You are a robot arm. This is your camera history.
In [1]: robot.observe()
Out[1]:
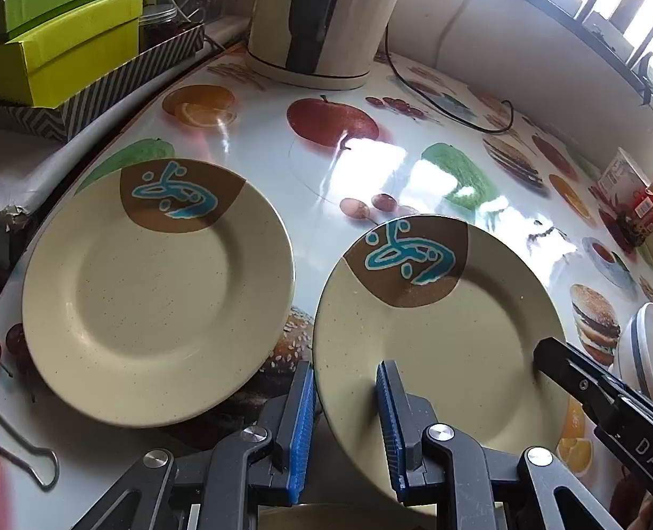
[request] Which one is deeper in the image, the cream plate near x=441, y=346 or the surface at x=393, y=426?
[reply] the cream plate near x=441, y=346
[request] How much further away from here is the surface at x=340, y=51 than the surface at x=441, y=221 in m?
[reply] approximately 0.111 meters
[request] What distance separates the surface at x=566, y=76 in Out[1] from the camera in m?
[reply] approximately 0.388 meters
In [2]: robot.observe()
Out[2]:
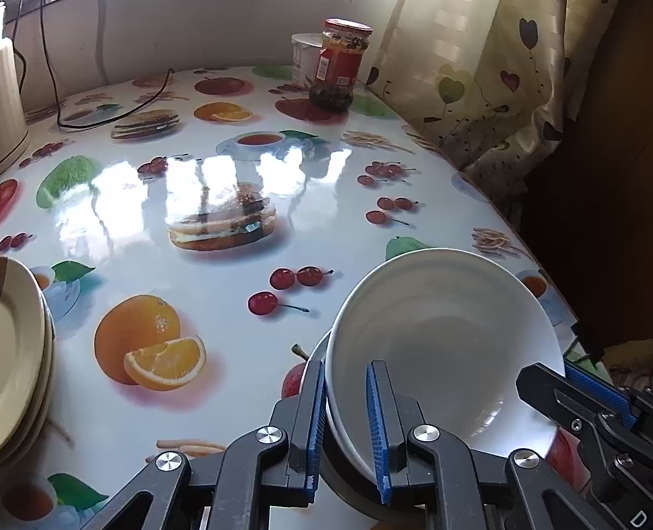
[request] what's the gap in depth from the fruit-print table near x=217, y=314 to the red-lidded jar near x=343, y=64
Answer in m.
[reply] approximately 0.175 meters
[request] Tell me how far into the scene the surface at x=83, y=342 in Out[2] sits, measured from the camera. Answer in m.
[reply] approximately 0.173 meters
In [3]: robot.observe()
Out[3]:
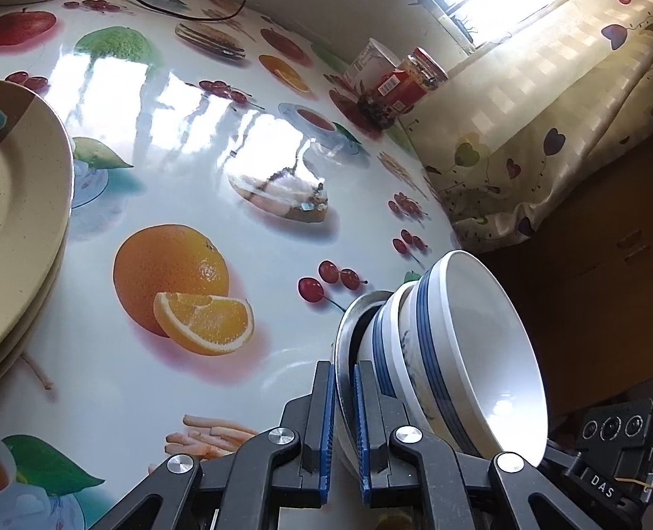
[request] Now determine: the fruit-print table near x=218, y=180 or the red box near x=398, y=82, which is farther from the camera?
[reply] the red box
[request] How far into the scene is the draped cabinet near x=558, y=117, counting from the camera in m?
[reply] approximately 0.514 meters
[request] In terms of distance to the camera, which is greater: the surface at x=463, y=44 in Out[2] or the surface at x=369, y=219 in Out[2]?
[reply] the surface at x=463, y=44 in Out[2]
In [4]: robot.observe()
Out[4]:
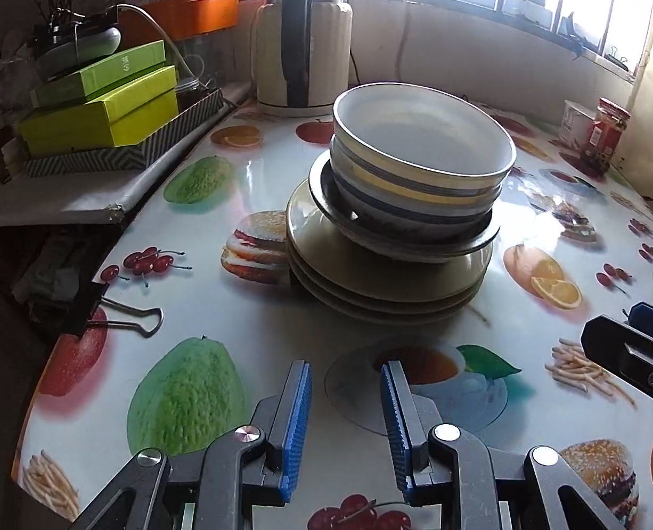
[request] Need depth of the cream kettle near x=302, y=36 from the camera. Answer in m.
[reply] approximately 0.316 meters
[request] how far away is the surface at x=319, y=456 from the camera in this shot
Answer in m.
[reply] approximately 0.145 meters
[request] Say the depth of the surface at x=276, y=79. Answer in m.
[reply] approximately 0.411 meters
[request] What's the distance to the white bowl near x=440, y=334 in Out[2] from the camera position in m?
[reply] approximately 0.144 meters
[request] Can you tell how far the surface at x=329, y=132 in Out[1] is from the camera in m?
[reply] approximately 0.258 meters
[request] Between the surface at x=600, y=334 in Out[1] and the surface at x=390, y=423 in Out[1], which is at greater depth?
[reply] the surface at x=600, y=334 in Out[1]
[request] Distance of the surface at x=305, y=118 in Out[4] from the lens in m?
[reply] approximately 0.440 meters
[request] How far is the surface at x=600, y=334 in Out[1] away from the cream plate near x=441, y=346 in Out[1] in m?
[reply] approximately 0.212 meters
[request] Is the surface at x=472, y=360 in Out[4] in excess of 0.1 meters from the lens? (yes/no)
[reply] yes
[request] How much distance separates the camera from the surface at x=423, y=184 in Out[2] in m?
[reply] approximately 0.356 meters
